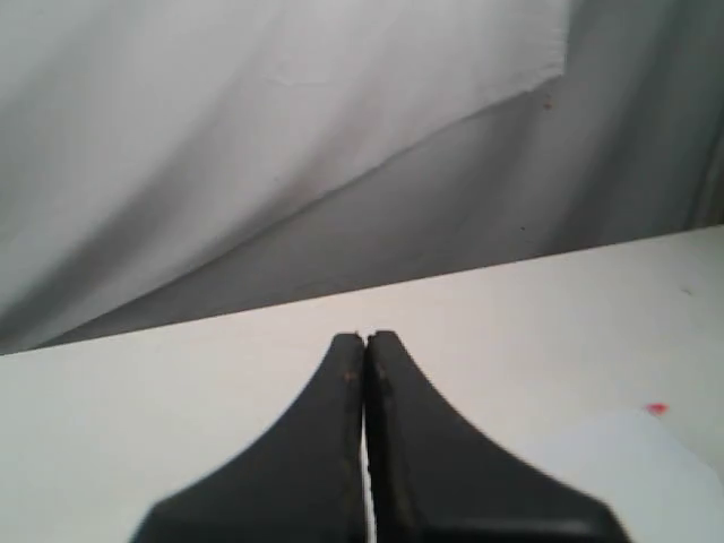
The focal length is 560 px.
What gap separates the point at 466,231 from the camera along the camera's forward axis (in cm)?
118.9

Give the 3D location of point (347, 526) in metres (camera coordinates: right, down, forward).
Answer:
(-0.001, 0.026, 0.051)

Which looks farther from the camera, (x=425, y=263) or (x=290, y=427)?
(x=425, y=263)

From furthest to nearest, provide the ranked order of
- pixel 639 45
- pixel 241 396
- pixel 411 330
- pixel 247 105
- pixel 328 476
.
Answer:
pixel 639 45, pixel 247 105, pixel 411 330, pixel 241 396, pixel 328 476

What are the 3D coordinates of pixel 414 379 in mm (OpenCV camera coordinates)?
(9, 23, 95)

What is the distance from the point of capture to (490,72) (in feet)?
3.35

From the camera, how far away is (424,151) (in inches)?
41.71

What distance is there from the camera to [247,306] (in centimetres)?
106.6

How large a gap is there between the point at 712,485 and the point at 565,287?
324mm

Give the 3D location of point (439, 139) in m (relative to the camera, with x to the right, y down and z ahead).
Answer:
(0.150, -0.203, 1.060)

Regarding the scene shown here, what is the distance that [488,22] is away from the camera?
38.01 inches

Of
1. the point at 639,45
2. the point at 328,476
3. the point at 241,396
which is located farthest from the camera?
the point at 639,45

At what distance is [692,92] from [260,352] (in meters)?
1.04

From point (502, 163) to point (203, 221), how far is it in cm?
59.9

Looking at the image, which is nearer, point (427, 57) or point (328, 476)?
point (328, 476)

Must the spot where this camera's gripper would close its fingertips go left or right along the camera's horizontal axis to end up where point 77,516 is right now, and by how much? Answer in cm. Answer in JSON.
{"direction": "left", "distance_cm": 22.6}

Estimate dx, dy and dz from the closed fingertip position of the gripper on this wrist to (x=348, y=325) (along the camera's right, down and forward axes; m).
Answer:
(-0.016, 0.066, 0.571)

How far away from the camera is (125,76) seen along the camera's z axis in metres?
0.80

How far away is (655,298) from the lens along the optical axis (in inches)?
28.68

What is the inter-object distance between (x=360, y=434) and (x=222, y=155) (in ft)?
2.87

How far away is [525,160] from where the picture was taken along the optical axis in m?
1.14

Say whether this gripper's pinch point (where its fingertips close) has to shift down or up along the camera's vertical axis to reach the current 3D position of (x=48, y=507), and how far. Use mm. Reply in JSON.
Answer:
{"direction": "down", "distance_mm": 179}

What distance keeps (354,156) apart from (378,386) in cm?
93.1

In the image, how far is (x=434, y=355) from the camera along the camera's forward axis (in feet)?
2.08

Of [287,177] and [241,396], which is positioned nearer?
[241,396]

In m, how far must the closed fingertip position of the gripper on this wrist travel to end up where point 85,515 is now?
0.44

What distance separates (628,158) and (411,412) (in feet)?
4.15
